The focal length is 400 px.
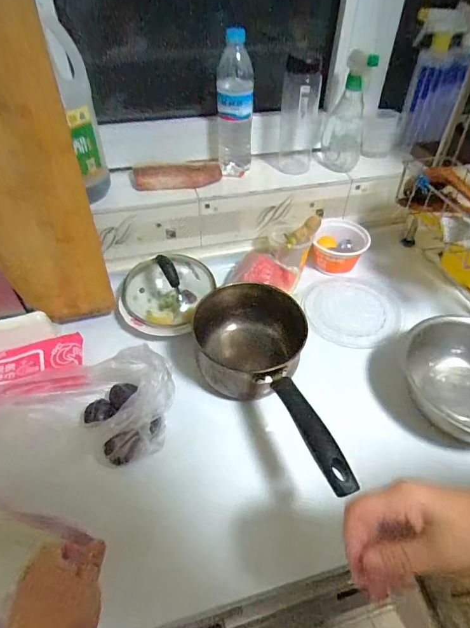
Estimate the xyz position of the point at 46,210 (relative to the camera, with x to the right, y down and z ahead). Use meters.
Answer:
(-0.274, -0.149, 0.578)

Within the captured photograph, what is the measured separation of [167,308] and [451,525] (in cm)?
53.8

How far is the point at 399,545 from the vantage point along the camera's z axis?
282mm

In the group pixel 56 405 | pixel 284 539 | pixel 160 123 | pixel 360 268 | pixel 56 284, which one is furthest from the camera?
pixel 360 268

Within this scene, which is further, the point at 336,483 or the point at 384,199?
the point at 384,199

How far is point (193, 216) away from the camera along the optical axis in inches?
29.10

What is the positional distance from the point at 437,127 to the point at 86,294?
76.8 cm

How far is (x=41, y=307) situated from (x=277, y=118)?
55.8cm

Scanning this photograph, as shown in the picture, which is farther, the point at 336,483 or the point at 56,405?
the point at 56,405

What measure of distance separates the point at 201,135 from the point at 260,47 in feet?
0.573

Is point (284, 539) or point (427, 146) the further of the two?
point (427, 146)

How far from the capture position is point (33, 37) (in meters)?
0.453

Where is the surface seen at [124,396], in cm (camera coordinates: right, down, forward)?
(-15.6, 11.6, 55.6)

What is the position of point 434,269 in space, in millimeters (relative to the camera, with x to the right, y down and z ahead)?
(424, -95, 840)

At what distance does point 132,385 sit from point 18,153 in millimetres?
345

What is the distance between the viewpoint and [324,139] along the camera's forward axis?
82.1 cm

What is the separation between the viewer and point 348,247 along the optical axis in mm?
798

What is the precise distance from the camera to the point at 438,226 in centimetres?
68.4

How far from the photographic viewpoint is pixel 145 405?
48.0 cm

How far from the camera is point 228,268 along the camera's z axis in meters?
0.819

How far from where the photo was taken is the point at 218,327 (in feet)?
2.174

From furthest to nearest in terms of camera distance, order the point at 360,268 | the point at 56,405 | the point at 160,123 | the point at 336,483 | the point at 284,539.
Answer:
the point at 360,268 > the point at 160,123 > the point at 56,405 > the point at 284,539 > the point at 336,483

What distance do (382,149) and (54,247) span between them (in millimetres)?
655
